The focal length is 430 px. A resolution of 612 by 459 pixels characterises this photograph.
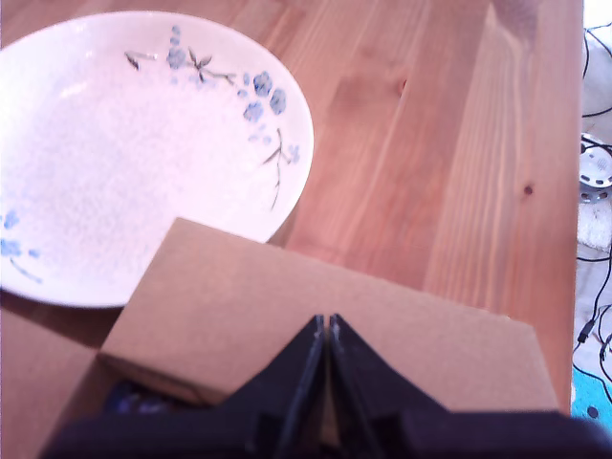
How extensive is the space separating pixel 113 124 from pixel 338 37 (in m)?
0.18

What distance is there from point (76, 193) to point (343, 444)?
205mm

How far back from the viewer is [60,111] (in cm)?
26.3

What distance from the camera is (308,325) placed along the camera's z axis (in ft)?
0.40

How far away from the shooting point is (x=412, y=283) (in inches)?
9.62

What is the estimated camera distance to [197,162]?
10.20 inches

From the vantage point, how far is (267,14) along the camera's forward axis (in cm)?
34.2

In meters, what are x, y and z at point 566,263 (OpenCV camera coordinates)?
(0.153, 0.017, 0.261)

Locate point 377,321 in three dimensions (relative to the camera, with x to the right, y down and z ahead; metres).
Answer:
(0.020, 0.027, 0.135)

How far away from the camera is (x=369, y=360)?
3.91 inches

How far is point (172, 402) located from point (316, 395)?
54 millimetres

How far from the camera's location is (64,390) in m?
0.20

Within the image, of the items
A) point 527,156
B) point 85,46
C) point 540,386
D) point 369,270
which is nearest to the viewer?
point 540,386

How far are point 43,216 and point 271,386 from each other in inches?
7.85

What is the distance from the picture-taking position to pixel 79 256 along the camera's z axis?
0.726 feet

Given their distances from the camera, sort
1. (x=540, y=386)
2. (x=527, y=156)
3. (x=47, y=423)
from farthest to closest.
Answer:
1. (x=527, y=156)
2. (x=47, y=423)
3. (x=540, y=386)

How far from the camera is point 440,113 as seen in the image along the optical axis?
311 mm

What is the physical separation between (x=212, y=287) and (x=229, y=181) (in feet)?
0.42

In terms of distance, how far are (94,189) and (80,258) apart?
4.4cm

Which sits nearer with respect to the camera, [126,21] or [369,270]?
[369,270]

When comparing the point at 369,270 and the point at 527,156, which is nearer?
the point at 369,270

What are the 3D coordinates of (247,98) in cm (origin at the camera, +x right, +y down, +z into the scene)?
(-4.2, -8.8, 27.8)

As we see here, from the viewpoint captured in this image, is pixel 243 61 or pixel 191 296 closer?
pixel 191 296
